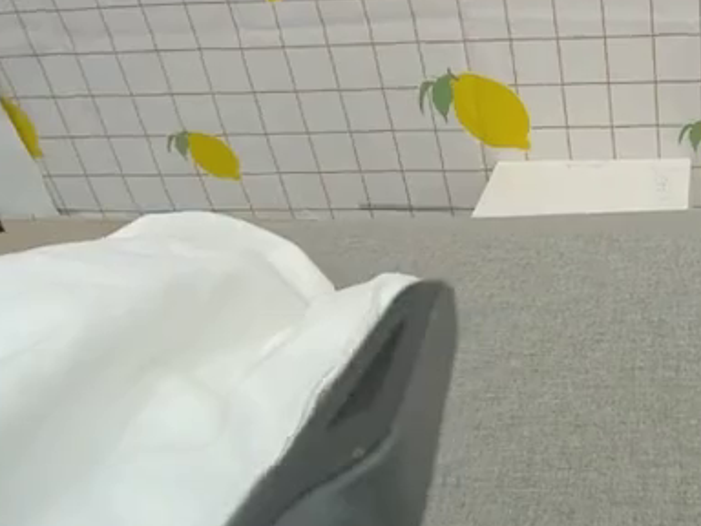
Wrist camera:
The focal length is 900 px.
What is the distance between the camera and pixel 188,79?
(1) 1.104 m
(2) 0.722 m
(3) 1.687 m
(1) 1.104 m
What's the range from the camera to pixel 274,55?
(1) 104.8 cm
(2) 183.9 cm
(1) 104.8 cm
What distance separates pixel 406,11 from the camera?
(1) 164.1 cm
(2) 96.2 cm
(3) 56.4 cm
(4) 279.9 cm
(2) 96.2 cm
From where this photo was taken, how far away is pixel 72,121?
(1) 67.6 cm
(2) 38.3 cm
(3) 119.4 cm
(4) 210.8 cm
(3) 119.4 cm
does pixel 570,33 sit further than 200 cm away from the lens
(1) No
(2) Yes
(1) No
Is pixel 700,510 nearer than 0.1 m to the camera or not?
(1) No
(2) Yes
(1) No
